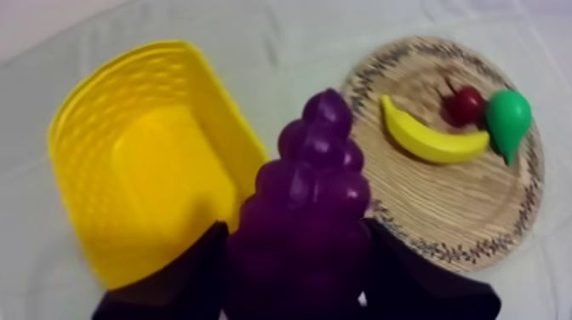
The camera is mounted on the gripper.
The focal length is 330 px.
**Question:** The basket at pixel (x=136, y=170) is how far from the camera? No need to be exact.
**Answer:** 15 inches

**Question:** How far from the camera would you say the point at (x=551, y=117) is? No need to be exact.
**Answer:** 17 inches

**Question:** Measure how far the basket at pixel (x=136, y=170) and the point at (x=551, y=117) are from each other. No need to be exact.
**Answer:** 25 inches

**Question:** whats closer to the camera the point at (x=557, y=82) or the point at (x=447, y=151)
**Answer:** The point at (x=447, y=151)

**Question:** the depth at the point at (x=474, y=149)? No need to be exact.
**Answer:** 14 inches

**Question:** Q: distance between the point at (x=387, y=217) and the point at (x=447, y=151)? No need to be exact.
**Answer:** 4 inches

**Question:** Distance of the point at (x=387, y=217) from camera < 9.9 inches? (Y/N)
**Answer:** N

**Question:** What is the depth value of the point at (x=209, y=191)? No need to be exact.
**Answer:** 15 inches

